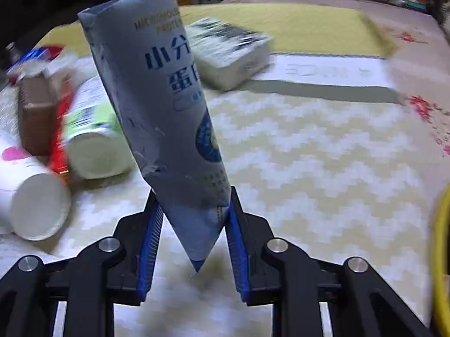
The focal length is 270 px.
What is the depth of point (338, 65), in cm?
25.9
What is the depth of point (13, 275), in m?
0.06
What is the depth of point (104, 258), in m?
0.07
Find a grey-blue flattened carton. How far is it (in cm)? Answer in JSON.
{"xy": [159, 110], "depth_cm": 7.6}
